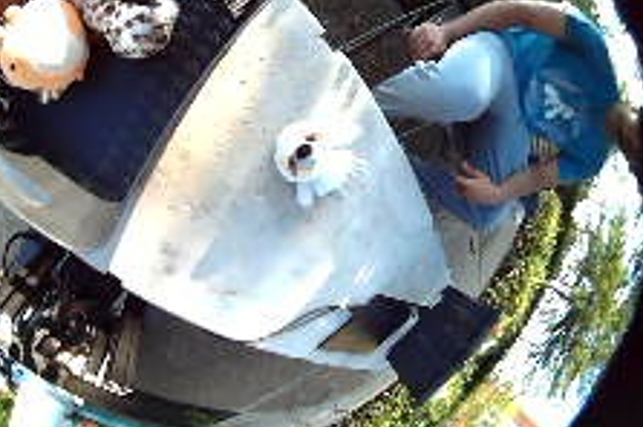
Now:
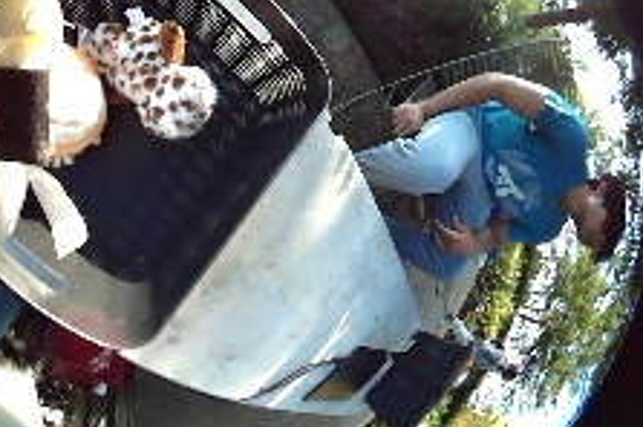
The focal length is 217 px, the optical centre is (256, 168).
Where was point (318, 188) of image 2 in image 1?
[314, 107]
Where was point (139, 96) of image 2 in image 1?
[104, 24]
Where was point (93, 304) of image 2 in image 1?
[71, 215]
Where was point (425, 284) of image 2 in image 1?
[458, 233]
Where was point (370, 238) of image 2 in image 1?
[386, 171]
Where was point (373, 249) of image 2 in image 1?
[390, 185]
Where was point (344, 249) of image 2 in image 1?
[353, 179]
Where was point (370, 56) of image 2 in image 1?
out of view
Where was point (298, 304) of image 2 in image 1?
[300, 238]
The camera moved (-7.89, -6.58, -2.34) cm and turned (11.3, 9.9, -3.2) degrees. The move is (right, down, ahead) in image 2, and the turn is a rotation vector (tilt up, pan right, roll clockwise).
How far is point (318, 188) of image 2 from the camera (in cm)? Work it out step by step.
Match in image 1: (314, 107)
Lens distortion: small
Without the rotation = (314, 107) rotated by (-11.3, -9.9, 3.2) degrees = (276, 155)
Shift in x = 276 - 318 = -42 px
Pixels from centre = 276 - 256 = 20 px
Depth = (focal length * move right - pixels from centre * move ahead) / shift = (217 * (-7.89) - 20 * (-2.34)) / (-42) = (-1712.13 - (-46.8)) / (-42) = -1665.33 / (-42) = 39.7 cm
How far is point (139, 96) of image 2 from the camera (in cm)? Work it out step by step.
Match in image 1: (104, 24)
Lens distortion: too large to triangulate
Depth ~ 21.1 cm
